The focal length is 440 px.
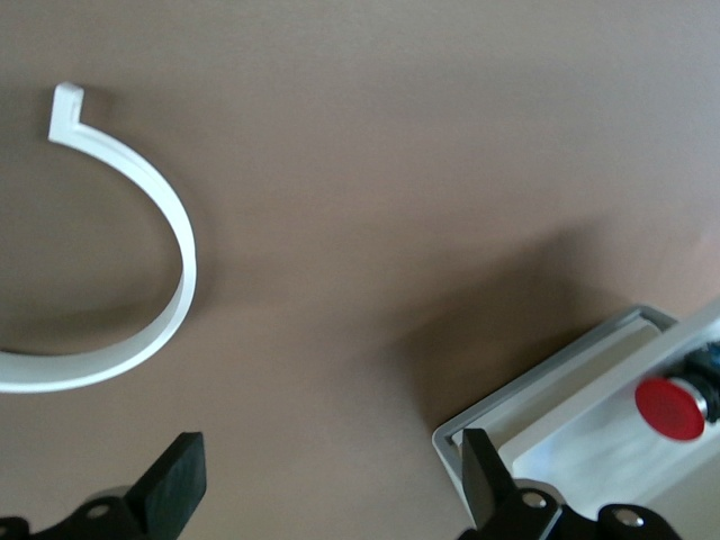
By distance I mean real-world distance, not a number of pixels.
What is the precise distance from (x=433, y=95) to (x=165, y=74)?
163 millimetres

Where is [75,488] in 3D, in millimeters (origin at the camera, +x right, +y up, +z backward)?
(-216, -161, -324)

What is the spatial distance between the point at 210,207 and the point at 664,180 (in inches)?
15.93

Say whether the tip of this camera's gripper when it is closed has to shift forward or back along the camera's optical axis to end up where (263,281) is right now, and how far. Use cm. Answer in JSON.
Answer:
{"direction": "forward", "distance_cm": 14.0}

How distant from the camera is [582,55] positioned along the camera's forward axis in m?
0.316

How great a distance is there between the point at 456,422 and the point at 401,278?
0.606ft

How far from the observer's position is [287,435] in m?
0.377

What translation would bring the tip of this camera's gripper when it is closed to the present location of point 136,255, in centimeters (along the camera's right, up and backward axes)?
(-12.9, 7.4, -10.2)

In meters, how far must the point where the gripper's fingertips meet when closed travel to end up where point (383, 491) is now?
0.344

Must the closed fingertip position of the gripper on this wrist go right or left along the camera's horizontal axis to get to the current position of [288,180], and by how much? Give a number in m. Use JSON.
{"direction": "left", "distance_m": 0.038}

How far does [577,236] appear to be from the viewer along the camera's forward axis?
39.7 centimetres

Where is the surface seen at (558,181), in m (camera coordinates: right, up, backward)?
(0.162, 0.077, -0.360)

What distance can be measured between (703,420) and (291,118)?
31.7 centimetres

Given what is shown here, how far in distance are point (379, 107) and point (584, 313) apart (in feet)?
1.036

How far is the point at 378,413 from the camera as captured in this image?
40.6 cm

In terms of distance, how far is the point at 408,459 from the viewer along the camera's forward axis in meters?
0.453

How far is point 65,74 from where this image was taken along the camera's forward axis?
0.216m

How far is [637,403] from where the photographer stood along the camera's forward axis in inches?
12.07

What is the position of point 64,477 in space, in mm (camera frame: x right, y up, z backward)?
(-219, -148, -316)

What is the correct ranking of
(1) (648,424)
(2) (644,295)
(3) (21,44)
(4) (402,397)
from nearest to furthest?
1. (3) (21,44)
2. (1) (648,424)
3. (4) (402,397)
4. (2) (644,295)

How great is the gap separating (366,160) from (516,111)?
0.396 ft

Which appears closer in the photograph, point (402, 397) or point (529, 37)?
point (529, 37)

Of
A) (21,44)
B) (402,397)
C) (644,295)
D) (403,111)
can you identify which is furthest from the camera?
(644,295)

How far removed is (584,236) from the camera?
1.314 ft

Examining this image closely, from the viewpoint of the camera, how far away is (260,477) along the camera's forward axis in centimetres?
38.7

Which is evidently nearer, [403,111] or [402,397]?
[403,111]

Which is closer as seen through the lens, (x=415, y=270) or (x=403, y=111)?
(x=403, y=111)
